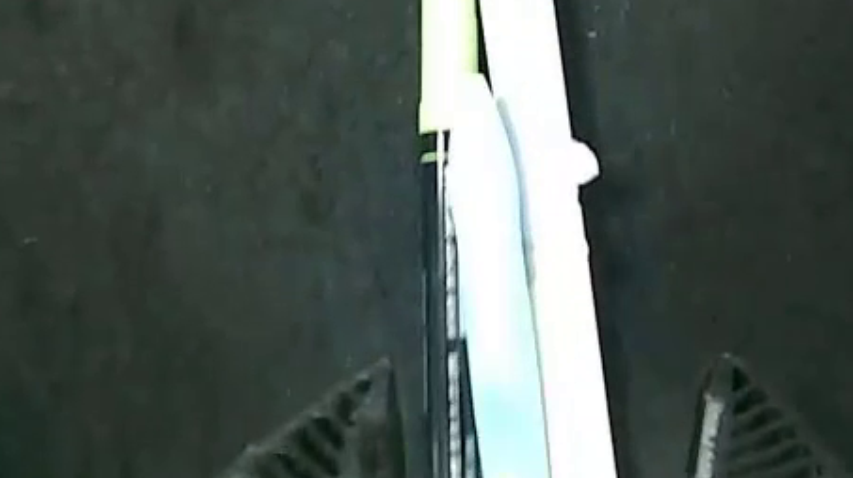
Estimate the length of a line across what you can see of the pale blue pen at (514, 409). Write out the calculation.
True size ≈ 1.2 cm
Endpoints: (474, 414), (544, 407)
Size in pixels = √((544 − 474)² + (414 − 407)²) = 70 px
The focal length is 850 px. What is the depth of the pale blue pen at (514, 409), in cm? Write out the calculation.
Depth = focal length × true size ÷ size in pixels = 850 × 1.2 ÷ 70 = 14.6 cm
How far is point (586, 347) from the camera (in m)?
0.144
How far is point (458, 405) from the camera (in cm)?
14.2
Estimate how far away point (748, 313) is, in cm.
15.1
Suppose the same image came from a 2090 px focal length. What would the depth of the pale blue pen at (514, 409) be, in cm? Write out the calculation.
Depth = focal length × true size ÷ size in pixels = 2090 × 1.2 ÷ 70 = 35.8 cm
